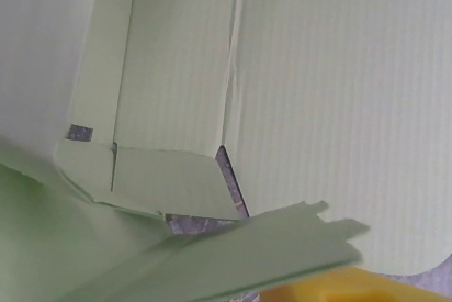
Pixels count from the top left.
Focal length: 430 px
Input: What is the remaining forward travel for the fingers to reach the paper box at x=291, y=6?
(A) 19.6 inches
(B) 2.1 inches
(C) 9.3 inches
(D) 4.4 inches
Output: D
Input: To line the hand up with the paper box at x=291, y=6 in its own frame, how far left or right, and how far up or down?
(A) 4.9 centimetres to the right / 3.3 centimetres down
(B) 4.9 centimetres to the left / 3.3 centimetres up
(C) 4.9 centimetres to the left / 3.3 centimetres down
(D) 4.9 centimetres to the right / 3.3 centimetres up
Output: D
